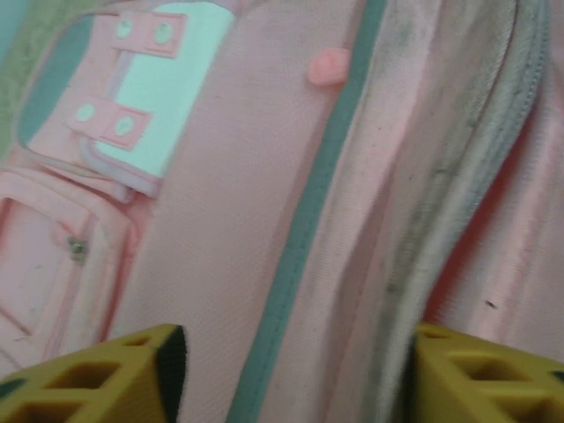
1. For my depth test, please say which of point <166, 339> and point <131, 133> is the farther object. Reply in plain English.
Between point <131, 133> and point <166, 339>, the one that lies farther from the camera is point <131, 133>.
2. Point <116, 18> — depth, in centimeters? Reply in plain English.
Along the camera's viewing axis, point <116, 18> is 23.1 centimeters out.
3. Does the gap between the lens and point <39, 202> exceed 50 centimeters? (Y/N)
N
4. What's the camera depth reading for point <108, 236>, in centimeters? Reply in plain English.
The estimated depth of point <108, 236> from the camera is 18.5 centimeters.
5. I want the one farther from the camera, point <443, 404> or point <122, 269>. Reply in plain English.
Depth comparison of point <443, 404> and point <122, 269>: the farther is point <122, 269>.
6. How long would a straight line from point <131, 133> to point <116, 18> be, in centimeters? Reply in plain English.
The segment joining point <131, 133> and point <116, 18> has a length of 9.7 centimeters.
